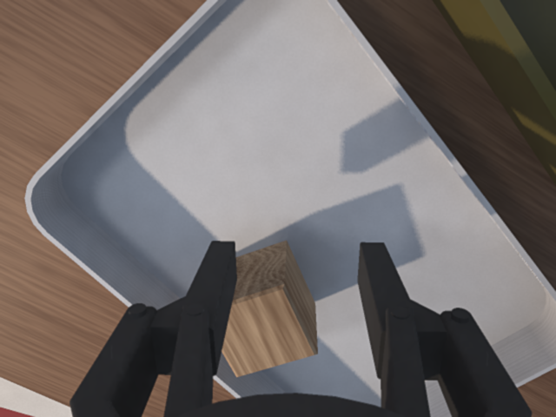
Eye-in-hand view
Question: Give the depth of the spot at pixel (160, 392) relative to the camera. Give it in cm. Reply in plain English.
Answer: The spot at pixel (160, 392) sits about 24.7 cm away.

Question: I'm trying to tell which is farther from the camera, the spot at pixel (13, 222) or the block seen at (269, 313). Reply in plain English.
Answer: The spot at pixel (13, 222) is further away.

Question: Camera distance of the tray seen at (298, 173)? Give it in cm. Reply in plain English.
Answer: Its depth is about 19.0 cm.

Question: The spot at pixel (212, 233): more than 12 cm from the lens or not?
Answer: yes

Question: How far would I have to move to get from the tray seen at (298, 173) to the spot at pixel (381, 217) in a straight line? Give it in cm. Reply in plain English.
Answer: Around 3.9 cm, point to point.

Question: I need to know if the spot at pixel (17, 183) is closer than 10 cm to the camera.
Answer: no

